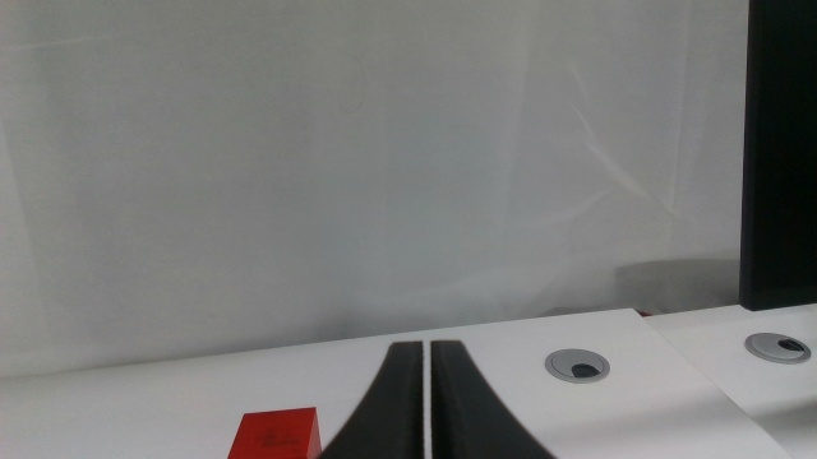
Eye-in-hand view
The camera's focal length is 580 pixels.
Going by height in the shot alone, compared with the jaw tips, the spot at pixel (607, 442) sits lower.
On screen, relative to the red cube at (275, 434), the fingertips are higher.
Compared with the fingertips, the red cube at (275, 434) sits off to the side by 10 centimeters to the left.
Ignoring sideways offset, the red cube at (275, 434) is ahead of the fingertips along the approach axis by 21 centimeters.
